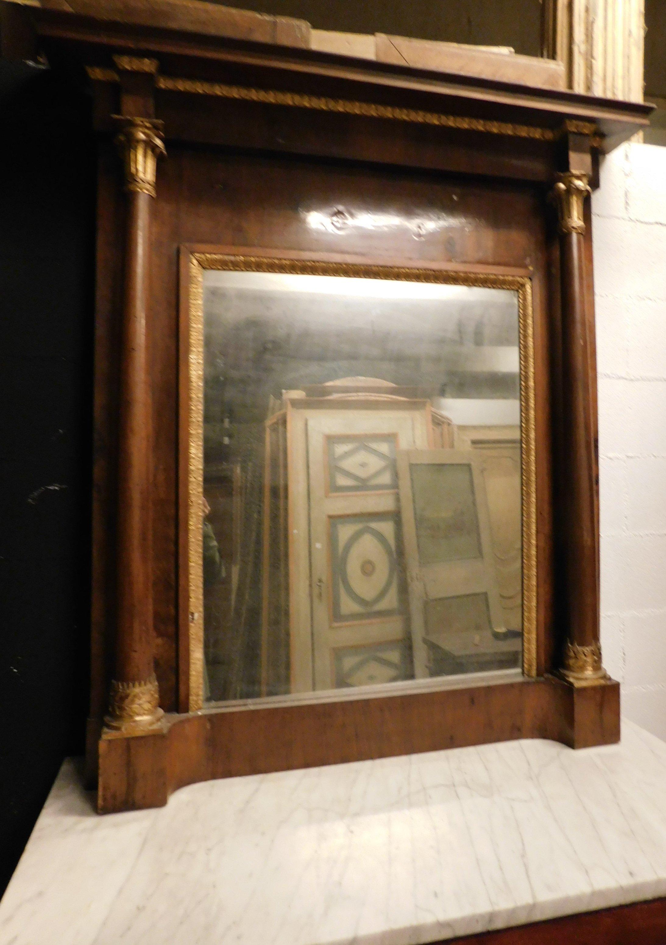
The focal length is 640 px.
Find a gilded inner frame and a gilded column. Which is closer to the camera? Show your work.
Gilded inner frame: at (350, 270), depth ≈ 135.0 cm
Gilded column: at (133, 443), depth ≈ 117.3 cm
Depths: 117.3 < 135.0
Closer to the camera: gilded column
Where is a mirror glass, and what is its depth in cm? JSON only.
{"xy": [356, 481], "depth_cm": 134.8}
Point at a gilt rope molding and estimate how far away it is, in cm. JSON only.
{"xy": [362, 110], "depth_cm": 128.2}
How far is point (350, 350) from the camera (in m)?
1.343
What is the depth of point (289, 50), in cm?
118.6
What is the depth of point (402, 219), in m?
1.384
